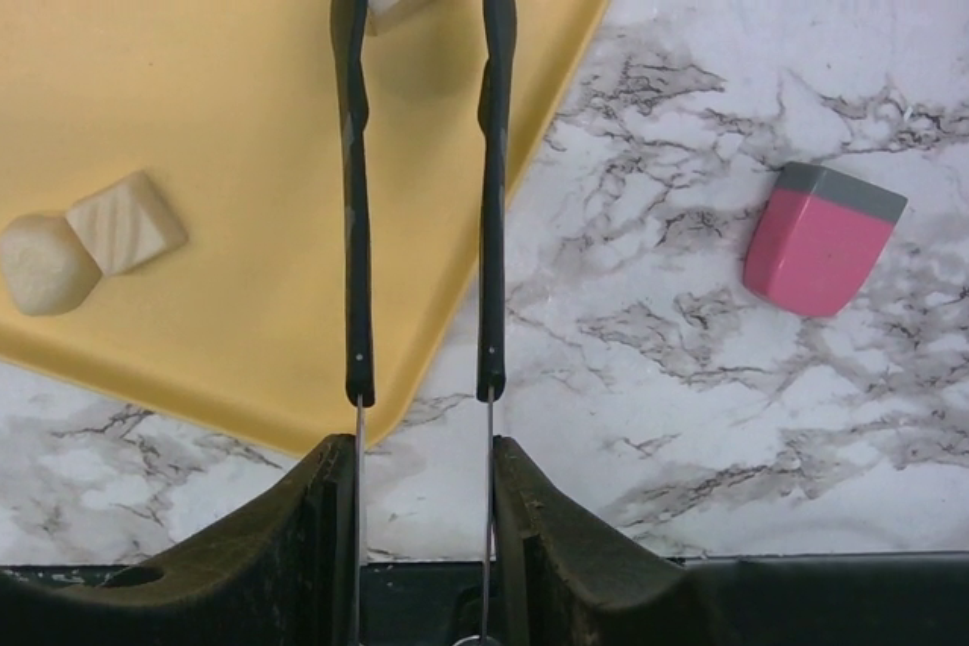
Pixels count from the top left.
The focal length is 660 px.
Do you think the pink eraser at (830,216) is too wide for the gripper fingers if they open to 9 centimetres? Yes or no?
no
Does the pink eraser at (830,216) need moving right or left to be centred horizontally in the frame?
left
